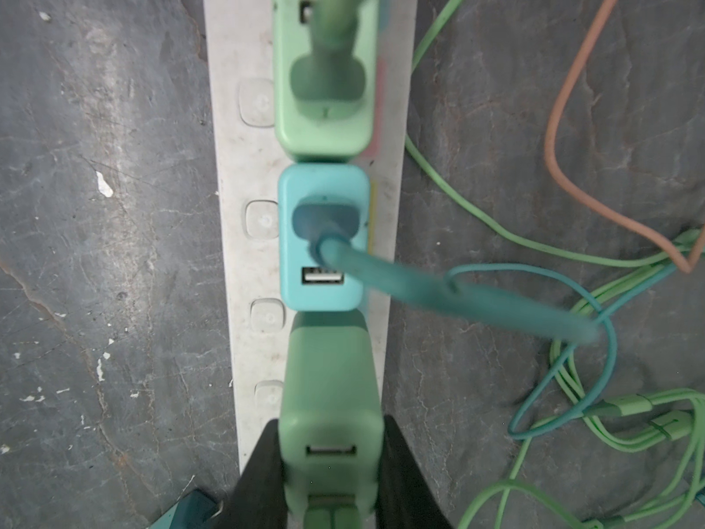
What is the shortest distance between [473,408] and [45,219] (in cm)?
27.4

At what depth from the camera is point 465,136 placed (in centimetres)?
16.0

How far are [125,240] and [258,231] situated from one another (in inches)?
3.04

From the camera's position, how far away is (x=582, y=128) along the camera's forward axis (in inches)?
6.75

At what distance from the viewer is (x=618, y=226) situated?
19.4 centimetres

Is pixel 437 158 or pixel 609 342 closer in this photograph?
pixel 437 158

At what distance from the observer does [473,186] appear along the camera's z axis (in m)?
0.169

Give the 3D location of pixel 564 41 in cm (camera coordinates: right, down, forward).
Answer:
(10.5, -10.4, 15.6)

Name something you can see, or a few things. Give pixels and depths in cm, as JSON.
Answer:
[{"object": "green plug", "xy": [328, 412], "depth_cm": 6.7}, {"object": "power strip", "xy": [225, 137], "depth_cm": 11.2}]

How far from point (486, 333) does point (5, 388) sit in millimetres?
286

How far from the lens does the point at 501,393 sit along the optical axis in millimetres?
217

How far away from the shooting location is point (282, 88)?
7.1cm

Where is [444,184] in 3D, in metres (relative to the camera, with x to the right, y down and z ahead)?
(0.048, -0.040, 0.162)

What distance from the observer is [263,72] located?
108 mm

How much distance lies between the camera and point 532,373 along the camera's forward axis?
8.54 inches

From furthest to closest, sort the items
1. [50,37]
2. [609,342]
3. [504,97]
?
[609,342] > [504,97] > [50,37]

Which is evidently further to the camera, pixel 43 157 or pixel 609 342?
pixel 609 342

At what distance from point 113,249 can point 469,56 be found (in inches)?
7.86
